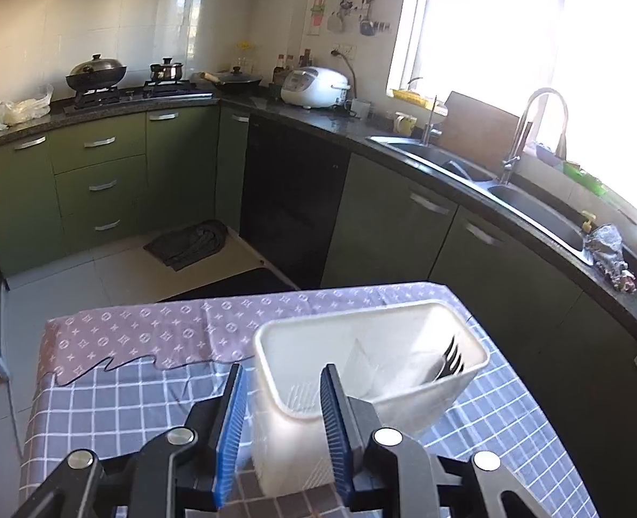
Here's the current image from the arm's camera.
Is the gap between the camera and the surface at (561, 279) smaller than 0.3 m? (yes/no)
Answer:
no
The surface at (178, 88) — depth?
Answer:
1.52 m
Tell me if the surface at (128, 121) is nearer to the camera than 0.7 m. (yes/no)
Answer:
no
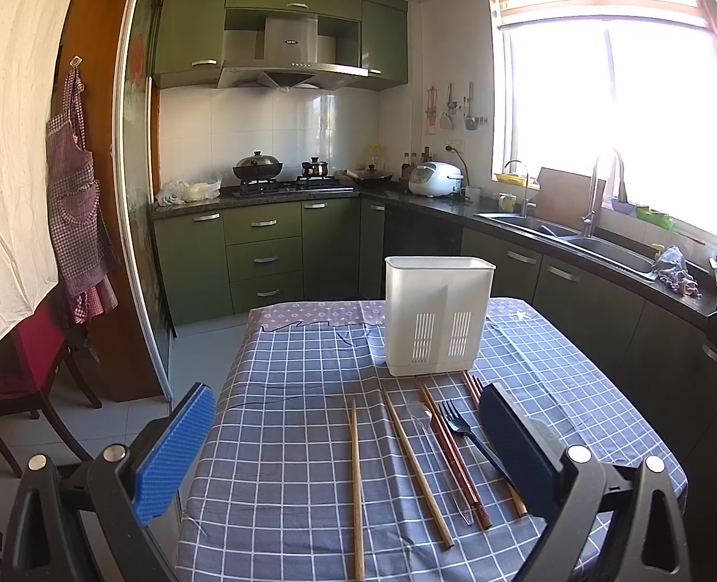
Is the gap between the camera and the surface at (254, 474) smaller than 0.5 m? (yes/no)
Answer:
yes
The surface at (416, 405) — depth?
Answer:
0.39 m
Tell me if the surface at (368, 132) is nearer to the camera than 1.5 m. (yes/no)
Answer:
no
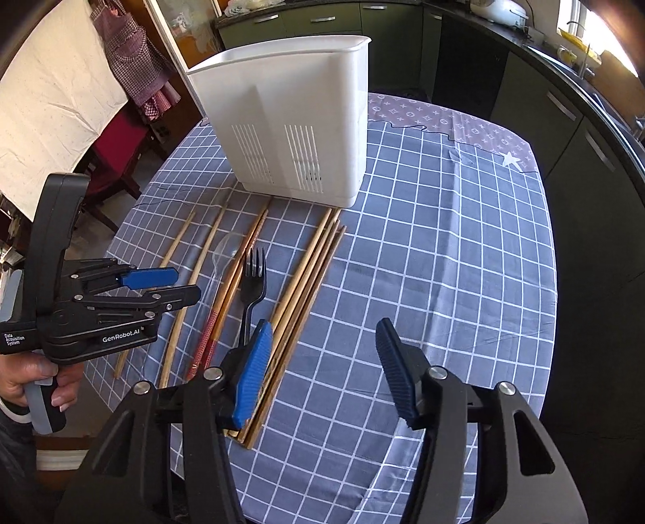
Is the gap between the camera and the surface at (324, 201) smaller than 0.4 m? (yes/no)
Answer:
yes
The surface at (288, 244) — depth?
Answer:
0.24 m
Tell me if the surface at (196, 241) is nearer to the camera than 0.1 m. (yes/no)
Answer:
no
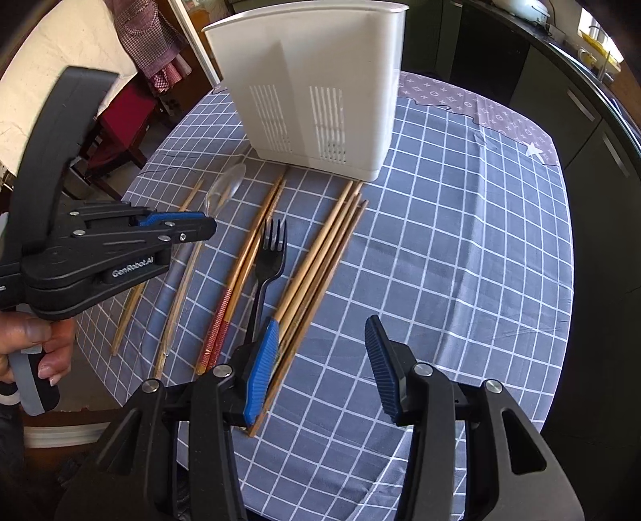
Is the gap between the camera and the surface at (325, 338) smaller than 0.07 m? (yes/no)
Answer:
no
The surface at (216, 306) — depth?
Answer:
0.20 m
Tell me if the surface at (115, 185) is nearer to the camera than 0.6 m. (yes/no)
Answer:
no
